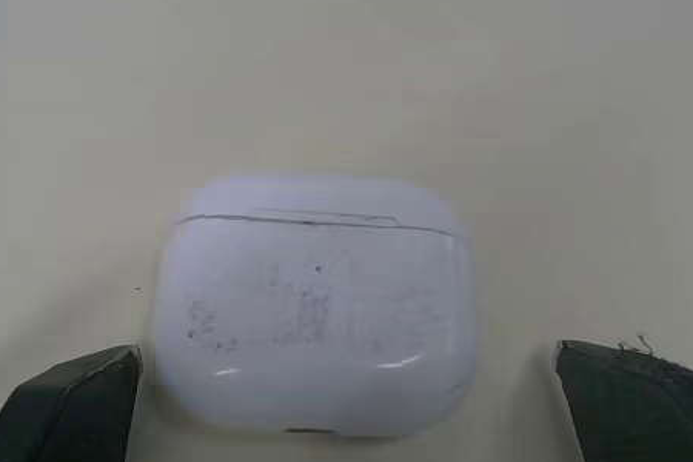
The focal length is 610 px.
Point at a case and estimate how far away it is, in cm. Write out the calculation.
Pixel: (316, 302)
Endpoints: (156, 295), (476, 316)
Span in pixels = √((476 - 156)² + (316 - 295)²) = 321 px
Real span ≈ 4.9 cm
Depth = focal length × real span / span in pixels = 610 × 4.9 / 321 = 9.3 cm
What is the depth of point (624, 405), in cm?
8.1
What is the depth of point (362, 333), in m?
0.09
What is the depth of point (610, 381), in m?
0.08
